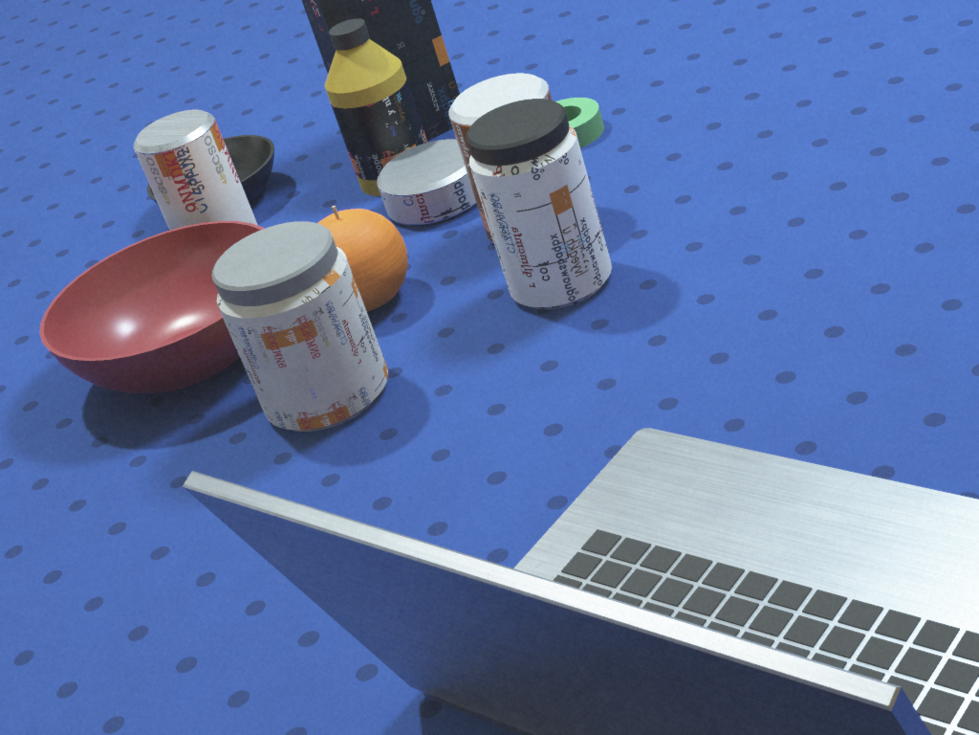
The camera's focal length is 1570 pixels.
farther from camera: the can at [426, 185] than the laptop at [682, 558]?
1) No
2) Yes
2) Yes
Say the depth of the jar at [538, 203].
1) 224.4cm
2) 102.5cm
2) 102.5cm
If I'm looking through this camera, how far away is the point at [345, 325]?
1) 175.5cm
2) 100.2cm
2) 100.2cm
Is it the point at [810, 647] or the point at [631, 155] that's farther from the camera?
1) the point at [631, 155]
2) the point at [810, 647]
1) the point at [631, 155]
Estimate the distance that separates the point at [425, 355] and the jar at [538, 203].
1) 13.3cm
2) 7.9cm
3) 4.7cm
1) 13.3cm
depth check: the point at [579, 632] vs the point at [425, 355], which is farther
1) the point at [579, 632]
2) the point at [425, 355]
2) the point at [425, 355]
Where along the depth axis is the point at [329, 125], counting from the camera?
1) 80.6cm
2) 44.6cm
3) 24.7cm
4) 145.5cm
4) 145.5cm
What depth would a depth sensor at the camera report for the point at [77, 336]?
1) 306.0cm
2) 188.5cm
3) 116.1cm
3) 116.1cm
